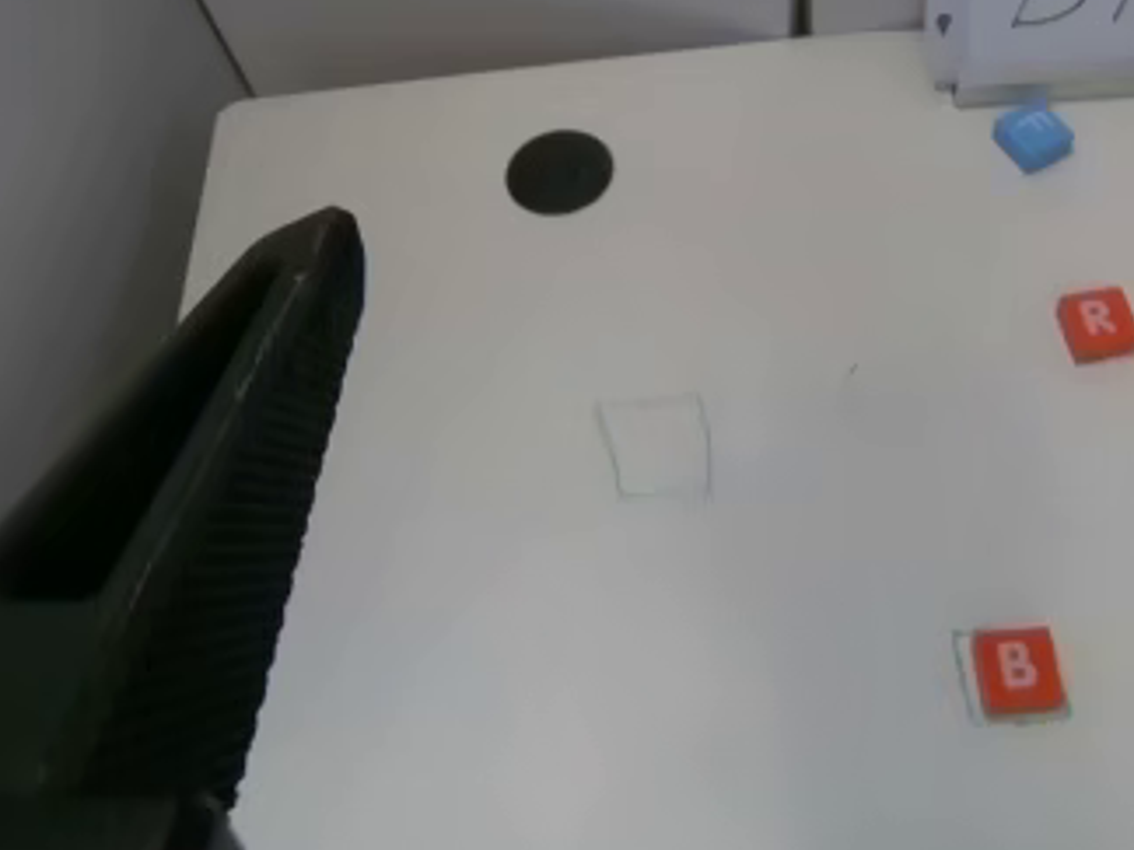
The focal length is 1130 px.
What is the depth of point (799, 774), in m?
0.44
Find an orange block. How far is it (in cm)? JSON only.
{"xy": [1016, 666], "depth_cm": 44.4}
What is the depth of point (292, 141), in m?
0.64
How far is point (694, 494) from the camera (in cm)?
50.8
